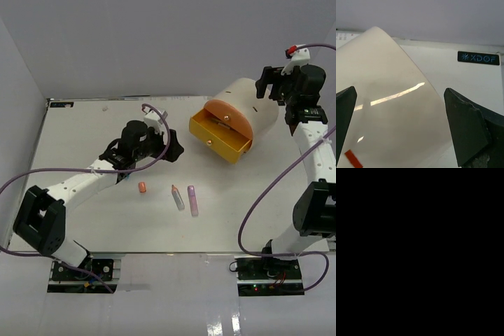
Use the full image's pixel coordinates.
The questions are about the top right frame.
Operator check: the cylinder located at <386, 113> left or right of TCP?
left
